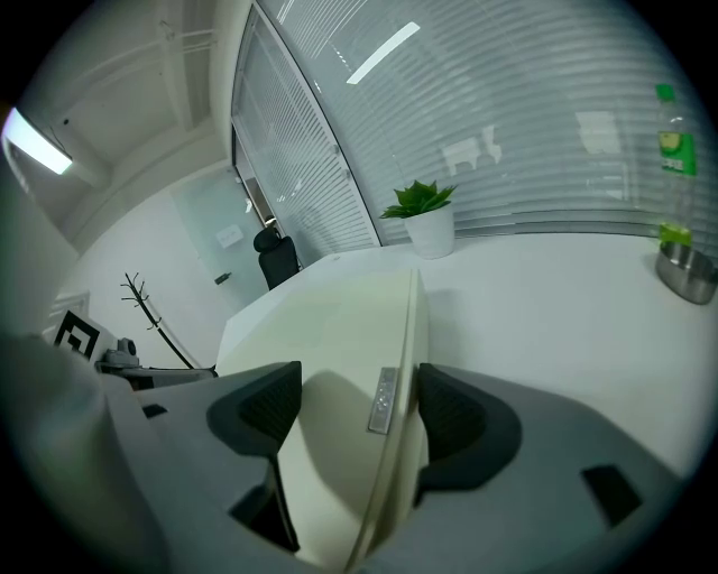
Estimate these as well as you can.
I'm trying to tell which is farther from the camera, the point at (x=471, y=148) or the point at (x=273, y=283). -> the point at (x=273, y=283)
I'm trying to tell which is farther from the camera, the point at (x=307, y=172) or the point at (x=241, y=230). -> the point at (x=241, y=230)
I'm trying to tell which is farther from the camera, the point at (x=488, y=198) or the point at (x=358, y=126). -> the point at (x=358, y=126)
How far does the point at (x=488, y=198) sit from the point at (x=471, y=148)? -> 11.5 cm
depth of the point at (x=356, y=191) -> 55.5 cm
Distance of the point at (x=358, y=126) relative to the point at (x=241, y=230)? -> 201.6 cm
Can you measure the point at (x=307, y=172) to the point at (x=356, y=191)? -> 34.7 cm
